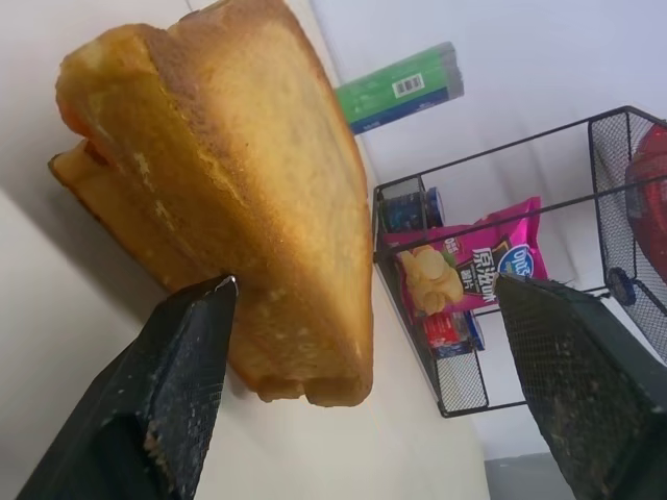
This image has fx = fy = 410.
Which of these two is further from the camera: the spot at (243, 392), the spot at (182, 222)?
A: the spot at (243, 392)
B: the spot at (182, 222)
A
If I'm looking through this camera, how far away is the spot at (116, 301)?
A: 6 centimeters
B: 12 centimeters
B
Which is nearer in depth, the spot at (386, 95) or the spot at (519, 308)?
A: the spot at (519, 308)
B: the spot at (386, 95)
A
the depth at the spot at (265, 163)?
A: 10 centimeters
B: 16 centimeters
A
